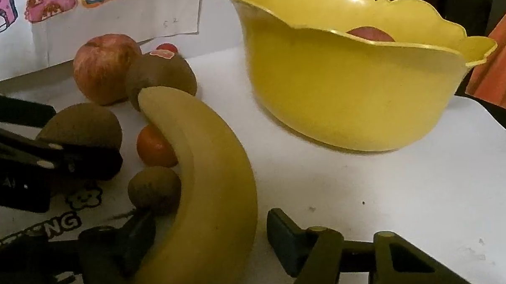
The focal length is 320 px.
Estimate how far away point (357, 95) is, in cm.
16.4
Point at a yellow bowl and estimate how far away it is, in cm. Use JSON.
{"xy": [345, 91], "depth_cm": 16.6}
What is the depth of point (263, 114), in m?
0.265
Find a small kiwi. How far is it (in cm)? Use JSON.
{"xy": [159, 68], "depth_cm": 23.3}
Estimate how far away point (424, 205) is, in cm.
17.5
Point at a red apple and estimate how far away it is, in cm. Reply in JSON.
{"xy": [101, 64], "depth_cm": 24.4}
